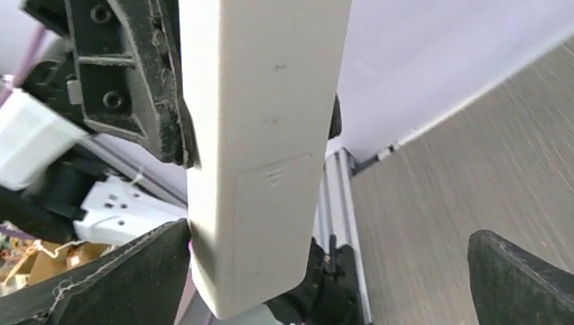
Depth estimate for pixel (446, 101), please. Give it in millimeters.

Close to 769mm.

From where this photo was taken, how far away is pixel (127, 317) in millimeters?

It's 107mm away.

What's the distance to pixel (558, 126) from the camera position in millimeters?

Pixel (558, 126) sits about 546mm away.

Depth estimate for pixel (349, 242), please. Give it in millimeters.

673mm.

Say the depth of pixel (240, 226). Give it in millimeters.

Somewhere near 137mm.

